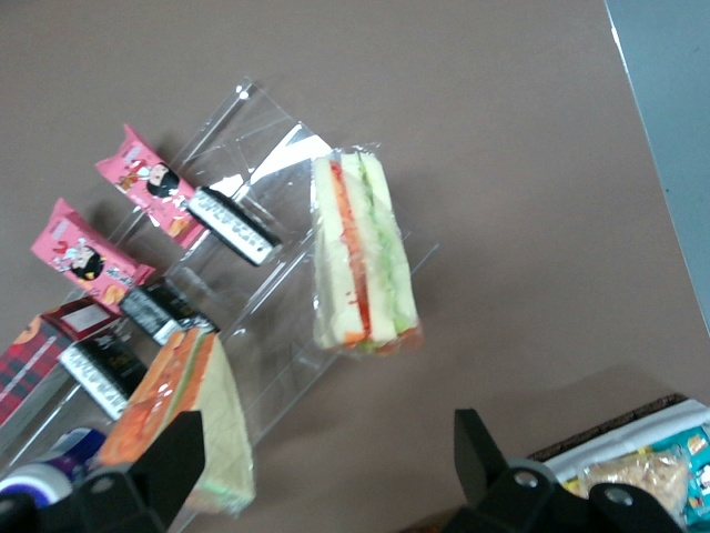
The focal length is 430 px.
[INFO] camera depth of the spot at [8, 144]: 45.7cm
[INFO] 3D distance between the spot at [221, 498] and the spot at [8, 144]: 43.6cm
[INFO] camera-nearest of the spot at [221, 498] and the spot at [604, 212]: the spot at [221, 498]
